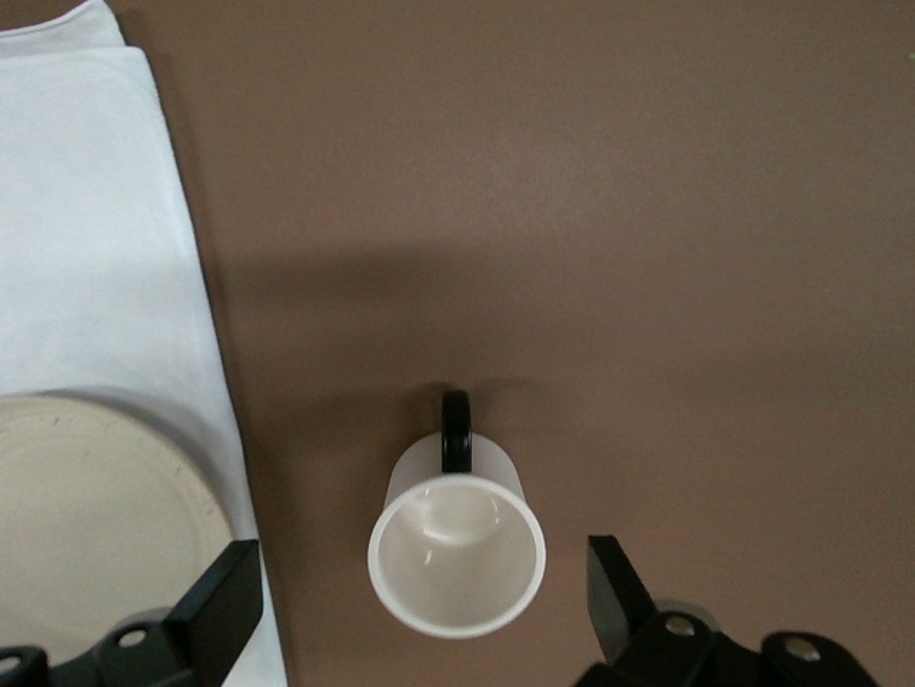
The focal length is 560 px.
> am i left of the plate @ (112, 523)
nope
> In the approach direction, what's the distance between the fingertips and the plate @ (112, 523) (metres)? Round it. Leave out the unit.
0.19
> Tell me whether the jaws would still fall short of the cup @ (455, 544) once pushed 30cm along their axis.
nope
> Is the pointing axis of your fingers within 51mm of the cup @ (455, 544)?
nope
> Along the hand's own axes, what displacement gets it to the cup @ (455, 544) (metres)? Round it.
right by 0.01, then down by 0.10, then forward by 0.20
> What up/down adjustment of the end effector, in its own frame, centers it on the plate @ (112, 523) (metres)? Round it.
down by 0.08
